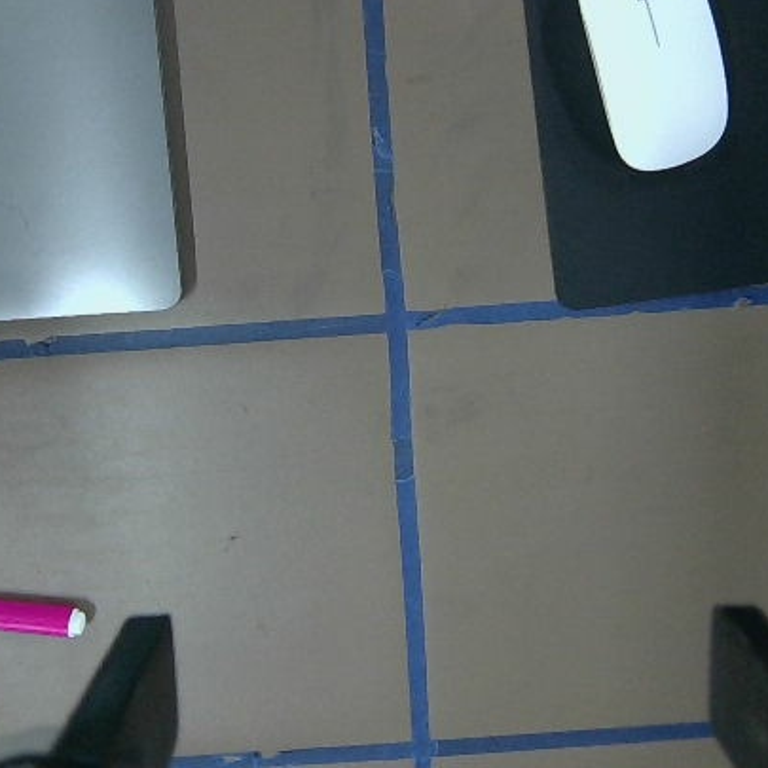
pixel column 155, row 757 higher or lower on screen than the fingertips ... lower
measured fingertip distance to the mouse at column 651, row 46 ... 12.9 inches
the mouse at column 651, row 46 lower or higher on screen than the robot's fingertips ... higher
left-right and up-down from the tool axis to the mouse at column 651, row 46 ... 4.6 inches to the right; 6.2 inches up
